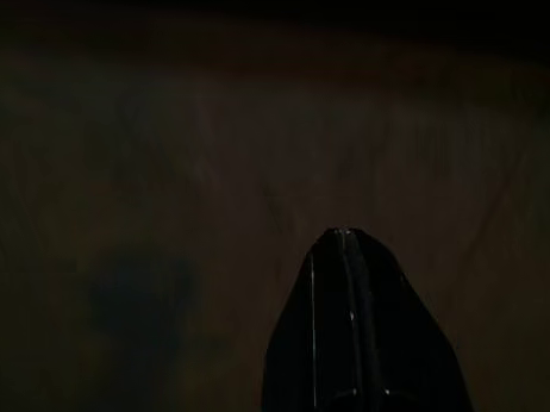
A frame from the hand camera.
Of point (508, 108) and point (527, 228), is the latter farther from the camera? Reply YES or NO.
YES.
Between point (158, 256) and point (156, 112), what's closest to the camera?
point (156, 112)
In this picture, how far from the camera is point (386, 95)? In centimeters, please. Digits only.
31.2
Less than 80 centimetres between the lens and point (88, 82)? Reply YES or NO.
YES.
